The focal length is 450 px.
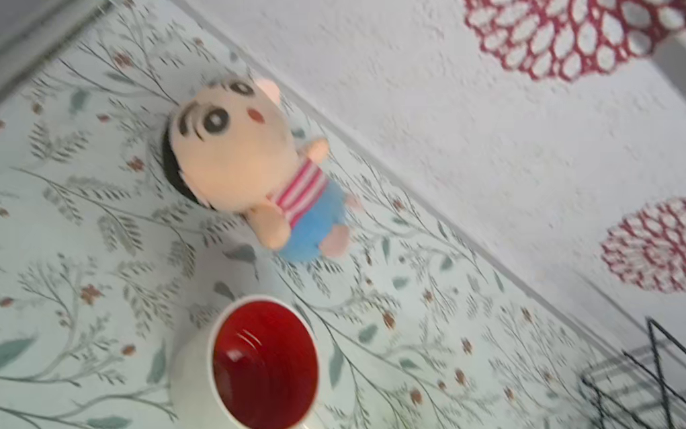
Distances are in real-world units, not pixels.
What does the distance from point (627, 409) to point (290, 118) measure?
0.622 m

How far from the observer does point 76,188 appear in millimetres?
337

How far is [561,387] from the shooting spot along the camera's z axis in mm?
618

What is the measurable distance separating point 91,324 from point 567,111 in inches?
19.84

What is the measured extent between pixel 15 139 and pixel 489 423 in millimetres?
520

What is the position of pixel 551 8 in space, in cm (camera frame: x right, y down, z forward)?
(19.6, -18.3, 45.0)

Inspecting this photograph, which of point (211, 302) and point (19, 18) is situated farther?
point (19, 18)

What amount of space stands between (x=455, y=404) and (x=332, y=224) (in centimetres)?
24.5

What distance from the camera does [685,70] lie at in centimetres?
46.4

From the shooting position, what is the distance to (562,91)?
50.3 cm

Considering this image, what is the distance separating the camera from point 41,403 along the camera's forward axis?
26.9cm

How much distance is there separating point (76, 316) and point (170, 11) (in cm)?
32.1

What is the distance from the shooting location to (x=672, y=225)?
589 mm

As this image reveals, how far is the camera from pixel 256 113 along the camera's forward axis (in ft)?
1.150

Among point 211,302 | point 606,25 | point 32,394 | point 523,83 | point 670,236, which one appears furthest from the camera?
point 670,236

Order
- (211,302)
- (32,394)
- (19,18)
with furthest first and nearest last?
(19,18) → (211,302) → (32,394)

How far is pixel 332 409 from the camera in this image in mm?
395

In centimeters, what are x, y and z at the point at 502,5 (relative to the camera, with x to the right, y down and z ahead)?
(15.2, -19.0, 45.5)

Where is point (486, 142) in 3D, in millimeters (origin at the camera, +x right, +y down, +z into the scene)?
(170, -81, 565)

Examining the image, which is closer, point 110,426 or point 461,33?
point 110,426

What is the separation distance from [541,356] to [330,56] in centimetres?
45.5

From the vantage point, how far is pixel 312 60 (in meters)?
0.536
